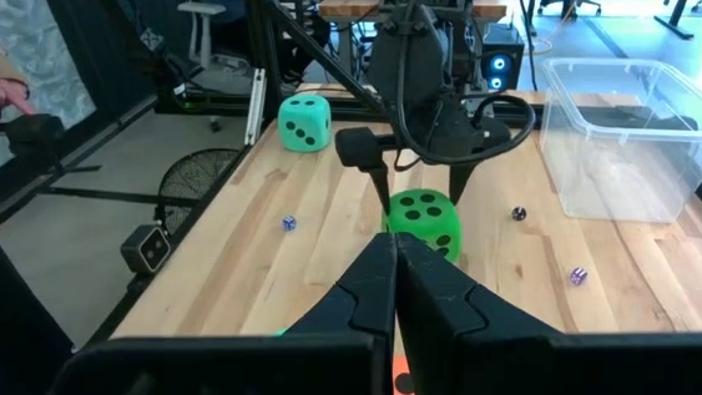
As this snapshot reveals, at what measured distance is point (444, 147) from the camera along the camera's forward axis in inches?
14.32

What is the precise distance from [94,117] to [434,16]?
2790 millimetres

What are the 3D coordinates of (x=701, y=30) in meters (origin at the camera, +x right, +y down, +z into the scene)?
(3.123, -1.486, 3.421)

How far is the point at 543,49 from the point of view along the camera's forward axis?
3.220 m

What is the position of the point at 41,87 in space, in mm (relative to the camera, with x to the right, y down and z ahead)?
(-1671, -594, 2191)

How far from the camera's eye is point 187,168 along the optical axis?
51.78 inches

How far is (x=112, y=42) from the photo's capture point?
2586 mm

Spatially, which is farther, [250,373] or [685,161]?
[685,161]

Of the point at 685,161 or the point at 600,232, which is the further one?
the point at 600,232

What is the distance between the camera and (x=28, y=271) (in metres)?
1.688

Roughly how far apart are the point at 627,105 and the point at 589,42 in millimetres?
3268

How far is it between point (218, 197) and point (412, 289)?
1.970ft

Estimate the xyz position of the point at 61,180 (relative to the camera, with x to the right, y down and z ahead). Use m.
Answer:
(-1.581, -0.097, 2.235)

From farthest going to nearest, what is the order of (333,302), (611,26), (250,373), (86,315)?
(611,26), (86,315), (333,302), (250,373)

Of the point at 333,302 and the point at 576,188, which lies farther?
the point at 576,188

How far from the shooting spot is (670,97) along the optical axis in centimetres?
56.8

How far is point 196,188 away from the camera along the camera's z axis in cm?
135.7

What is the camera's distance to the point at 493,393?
0.050 m

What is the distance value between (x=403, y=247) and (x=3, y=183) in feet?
8.651

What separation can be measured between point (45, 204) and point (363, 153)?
2.256 metres

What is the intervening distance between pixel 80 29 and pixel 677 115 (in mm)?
2860

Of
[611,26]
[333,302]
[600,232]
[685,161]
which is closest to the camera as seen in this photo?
[333,302]

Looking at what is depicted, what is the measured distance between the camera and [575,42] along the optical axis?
3.325 meters
